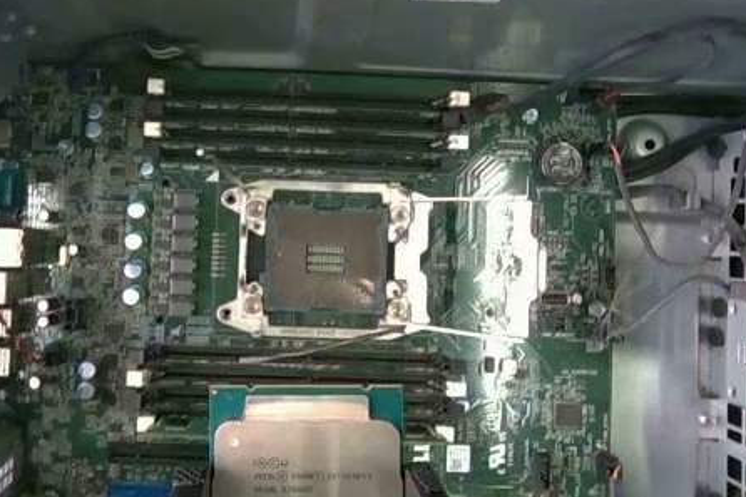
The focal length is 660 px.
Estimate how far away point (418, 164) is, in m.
0.321
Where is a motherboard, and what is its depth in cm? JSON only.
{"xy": [224, 223], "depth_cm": 32.1}
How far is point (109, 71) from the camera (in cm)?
32.4
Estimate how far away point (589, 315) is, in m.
0.324
